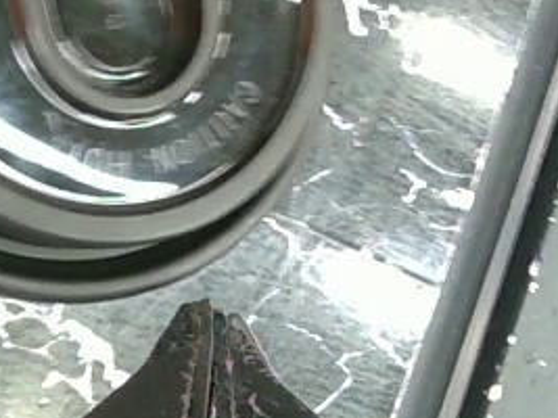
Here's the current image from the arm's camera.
1. Looking at this photo, what's the depth of the spot at (396, 138)?
277 millimetres.
2. The spot at (24, 333) or the spot at (404, 341), farther from camera?
The spot at (404, 341).
3. Could you estimate how far the spot at (197, 408) is from the camera?
96 millimetres.
4. From this vantage point, how far off is the spot at (437, 197)?
291 millimetres.
5. From the spot at (487, 180), how far is the spot at (197, 408)?
229 millimetres.
6. What's the z-distance of the spot at (293, 302) from the camera?
260 millimetres.
